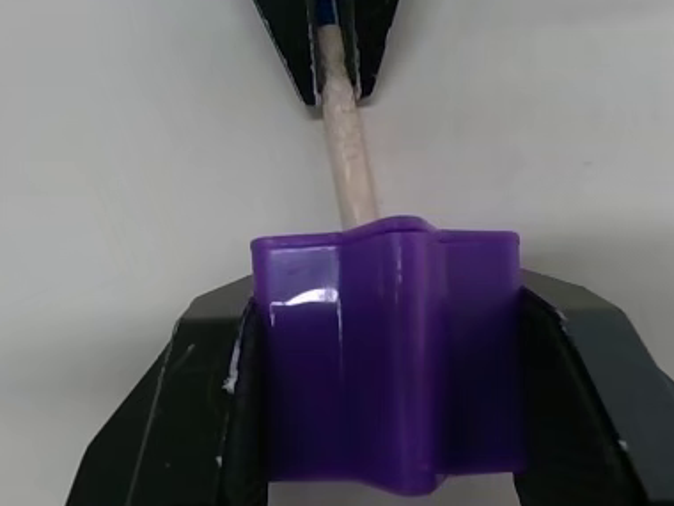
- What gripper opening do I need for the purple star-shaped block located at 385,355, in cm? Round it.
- About 3 cm
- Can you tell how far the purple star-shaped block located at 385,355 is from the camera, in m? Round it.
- About 0.08 m
